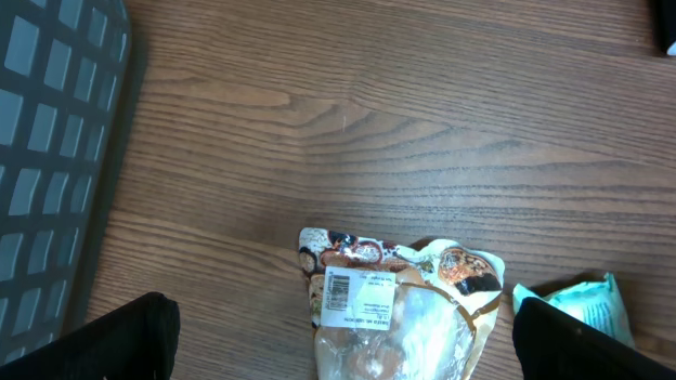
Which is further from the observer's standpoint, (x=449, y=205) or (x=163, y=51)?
(x=163, y=51)

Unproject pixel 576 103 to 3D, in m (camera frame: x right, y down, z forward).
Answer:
(0.187, -0.068, 0.271)

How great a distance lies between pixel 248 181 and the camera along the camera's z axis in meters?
0.28

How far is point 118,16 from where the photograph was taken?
0.23 m

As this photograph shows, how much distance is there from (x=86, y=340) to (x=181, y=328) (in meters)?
0.24

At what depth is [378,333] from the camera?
0.24 m

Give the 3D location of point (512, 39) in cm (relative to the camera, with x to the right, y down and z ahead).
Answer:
(14.0, -12.0, 27.7)

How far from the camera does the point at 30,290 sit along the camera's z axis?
0.21m

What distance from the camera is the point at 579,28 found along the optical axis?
0.27 metres

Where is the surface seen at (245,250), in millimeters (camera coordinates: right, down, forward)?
(-73, 48, 280)

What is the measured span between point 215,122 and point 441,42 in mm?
194

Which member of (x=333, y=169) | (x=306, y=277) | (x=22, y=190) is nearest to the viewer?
(x=22, y=190)

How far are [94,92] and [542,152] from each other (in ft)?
1.04

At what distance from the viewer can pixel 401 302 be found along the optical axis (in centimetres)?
25.0

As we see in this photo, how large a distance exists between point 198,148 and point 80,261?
12.9cm

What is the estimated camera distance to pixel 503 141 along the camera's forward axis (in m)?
0.27

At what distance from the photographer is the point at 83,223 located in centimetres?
24.3

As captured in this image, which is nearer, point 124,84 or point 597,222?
point 597,222

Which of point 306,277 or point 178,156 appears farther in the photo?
point 178,156

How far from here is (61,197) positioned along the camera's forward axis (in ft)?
0.70

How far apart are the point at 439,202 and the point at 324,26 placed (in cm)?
17.0

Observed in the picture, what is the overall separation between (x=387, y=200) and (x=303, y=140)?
3.22 inches

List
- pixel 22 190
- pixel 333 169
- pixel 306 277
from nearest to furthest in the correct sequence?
pixel 22 190 → pixel 306 277 → pixel 333 169
